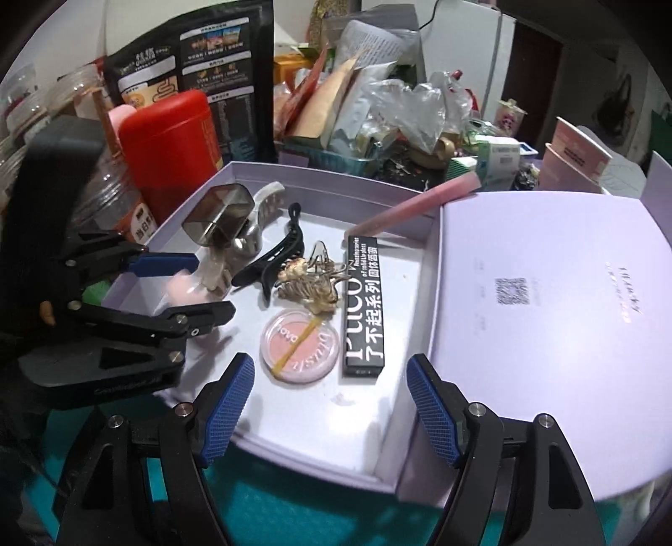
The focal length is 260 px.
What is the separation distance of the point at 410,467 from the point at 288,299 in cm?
15.3

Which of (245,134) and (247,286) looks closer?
(247,286)

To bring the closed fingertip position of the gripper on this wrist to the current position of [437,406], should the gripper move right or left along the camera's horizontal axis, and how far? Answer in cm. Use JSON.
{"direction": "right", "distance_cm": 3.6}

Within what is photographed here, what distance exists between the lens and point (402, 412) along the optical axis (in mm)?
132

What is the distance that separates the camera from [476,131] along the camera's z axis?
12.05 inches

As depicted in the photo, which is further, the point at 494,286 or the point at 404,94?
the point at 404,94

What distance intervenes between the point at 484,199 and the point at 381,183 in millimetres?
92

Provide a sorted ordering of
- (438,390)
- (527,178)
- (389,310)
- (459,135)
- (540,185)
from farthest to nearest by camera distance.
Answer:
(527,178) > (459,135) > (540,185) > (389,310) > (438,390)

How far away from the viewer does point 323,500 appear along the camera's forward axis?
12.0cm

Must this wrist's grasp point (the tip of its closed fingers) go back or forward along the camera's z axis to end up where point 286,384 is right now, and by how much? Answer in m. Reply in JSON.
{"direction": "forward", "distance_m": 0.037}

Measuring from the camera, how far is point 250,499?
4.63 inches

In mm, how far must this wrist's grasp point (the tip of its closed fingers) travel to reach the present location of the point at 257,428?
78

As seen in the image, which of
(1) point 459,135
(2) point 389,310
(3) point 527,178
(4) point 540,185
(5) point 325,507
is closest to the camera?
(5) point 325,507

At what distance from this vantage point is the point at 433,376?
3.64 inches

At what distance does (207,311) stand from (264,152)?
263 millimetres

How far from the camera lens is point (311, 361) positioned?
0.166 meters

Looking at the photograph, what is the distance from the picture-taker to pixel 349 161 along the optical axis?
292mm

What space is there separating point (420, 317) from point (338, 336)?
0.060m

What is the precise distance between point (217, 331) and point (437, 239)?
7.27 inches

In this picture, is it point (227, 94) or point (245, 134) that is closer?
point (227, 94)

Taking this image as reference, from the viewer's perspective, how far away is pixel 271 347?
17.2cm

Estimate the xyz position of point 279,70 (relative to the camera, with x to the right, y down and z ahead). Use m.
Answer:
(-0.095, -0.399, 0.347)

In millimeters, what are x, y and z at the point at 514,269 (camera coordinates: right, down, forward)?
(109, -10, 125)

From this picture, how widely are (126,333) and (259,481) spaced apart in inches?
4.71

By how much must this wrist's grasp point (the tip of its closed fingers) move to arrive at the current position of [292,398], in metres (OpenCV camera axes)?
(-0.027, 0.038, 0.032)

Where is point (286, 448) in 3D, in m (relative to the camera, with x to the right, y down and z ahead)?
(-0.028, 0.103, 0.140)

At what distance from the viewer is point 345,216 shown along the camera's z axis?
0.255 metres
